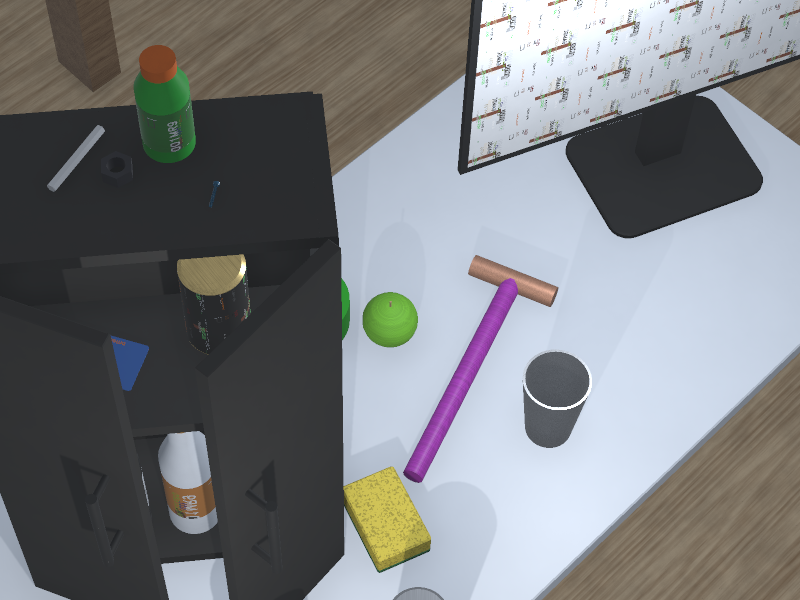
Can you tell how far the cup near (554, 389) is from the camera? 2.12 m
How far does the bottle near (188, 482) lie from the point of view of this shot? 1.93 m
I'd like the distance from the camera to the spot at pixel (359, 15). 3.68 m
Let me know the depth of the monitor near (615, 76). 2.12 m
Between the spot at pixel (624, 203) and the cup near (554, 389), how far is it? 0.31 m
